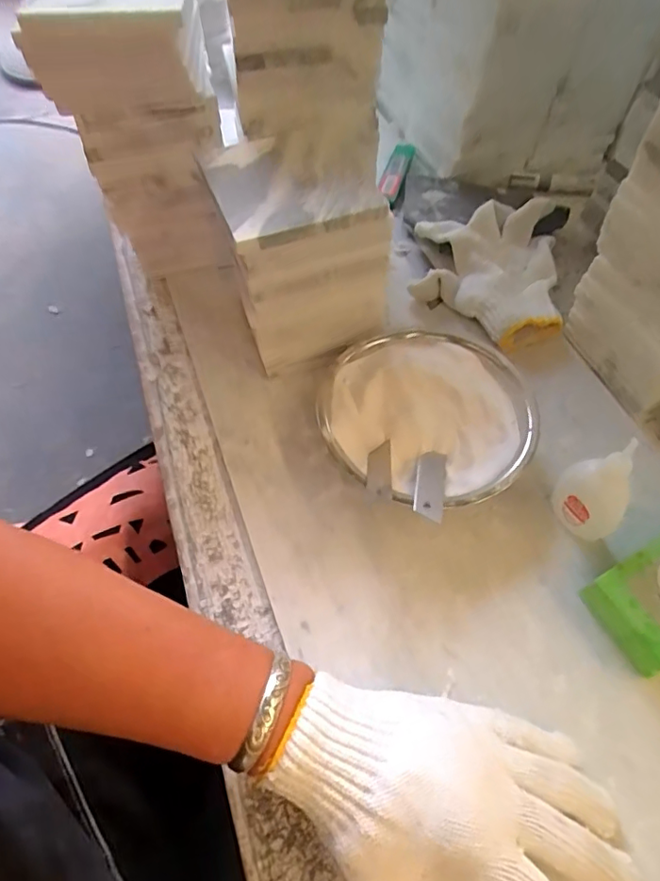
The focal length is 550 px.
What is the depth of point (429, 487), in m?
0.355
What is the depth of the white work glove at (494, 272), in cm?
48.2
